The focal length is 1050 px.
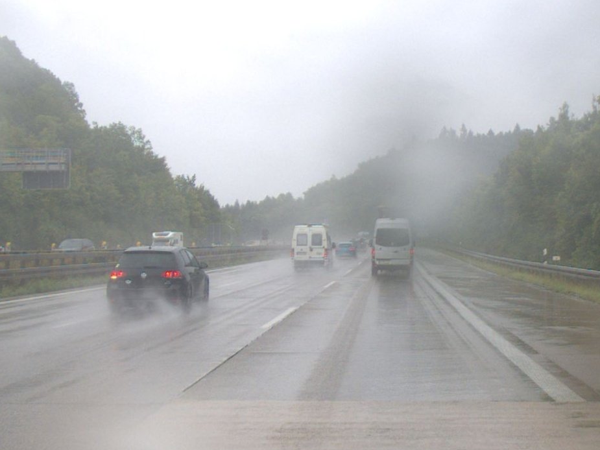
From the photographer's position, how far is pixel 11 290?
3063 cm

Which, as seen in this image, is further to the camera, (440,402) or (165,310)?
(165,310)

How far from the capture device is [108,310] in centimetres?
2132

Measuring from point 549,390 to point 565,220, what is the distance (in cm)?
4878

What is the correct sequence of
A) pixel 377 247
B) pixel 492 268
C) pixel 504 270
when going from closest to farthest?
pixel 377 247
pixel 504 270
pixel 492 268

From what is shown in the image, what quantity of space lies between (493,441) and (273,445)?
5.48 ft

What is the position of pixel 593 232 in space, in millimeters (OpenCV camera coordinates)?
(13871, 344, 48495)

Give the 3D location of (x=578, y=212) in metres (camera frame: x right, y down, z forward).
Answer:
(14.98, -0.66, 55.22)

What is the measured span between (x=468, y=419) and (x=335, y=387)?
2.25m

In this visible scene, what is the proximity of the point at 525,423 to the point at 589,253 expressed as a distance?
41.3 m

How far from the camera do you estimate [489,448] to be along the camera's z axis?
7544 millimetres

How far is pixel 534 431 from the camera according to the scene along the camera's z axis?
8.37m

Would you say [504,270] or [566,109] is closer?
[504,270]

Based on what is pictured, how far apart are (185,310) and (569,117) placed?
60054 mm

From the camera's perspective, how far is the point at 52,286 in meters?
33.6

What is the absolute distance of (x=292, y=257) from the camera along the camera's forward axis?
55.6 metres

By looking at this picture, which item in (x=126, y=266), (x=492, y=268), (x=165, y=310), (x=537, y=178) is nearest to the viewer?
(x=165, y=310)

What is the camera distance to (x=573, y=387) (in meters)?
10.9

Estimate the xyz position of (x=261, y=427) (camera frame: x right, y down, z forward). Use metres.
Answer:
(-0.31, 1.58, 8.65)

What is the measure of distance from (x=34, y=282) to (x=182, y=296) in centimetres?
1213

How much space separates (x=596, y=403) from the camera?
983 cm

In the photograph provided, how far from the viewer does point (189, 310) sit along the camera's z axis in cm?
2143

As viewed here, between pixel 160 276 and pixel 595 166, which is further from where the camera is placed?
pixel 595 166
